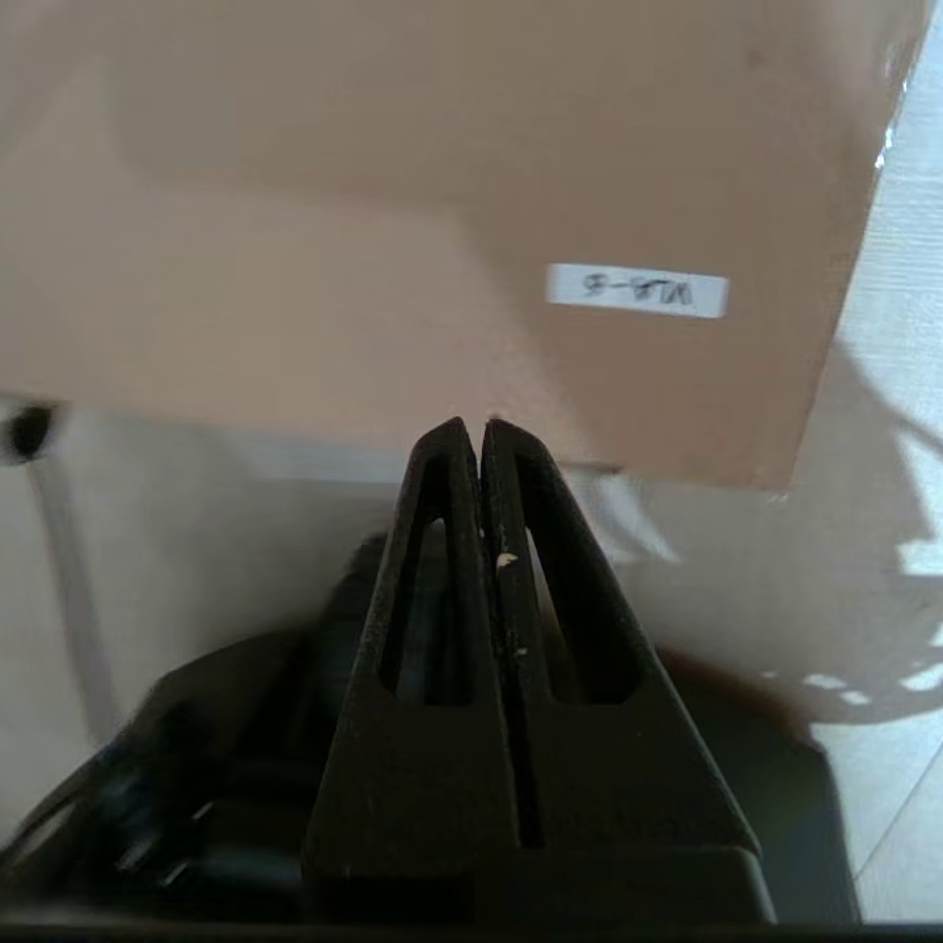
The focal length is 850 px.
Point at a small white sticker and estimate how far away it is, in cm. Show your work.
Position in the image: (635, 290)
Endpoints: (546, 281), (729, 299)
Size in the image = √((729 - 546)² + (299 - 281)²) = 184 px
Real size ≈ 4.5 cm
Depth = focal length × real size / size in the image = 850 × 4.5 / 184 = 20.8 cm
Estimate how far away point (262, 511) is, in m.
0.548
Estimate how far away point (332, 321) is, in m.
0.238
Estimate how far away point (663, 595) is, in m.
0.505
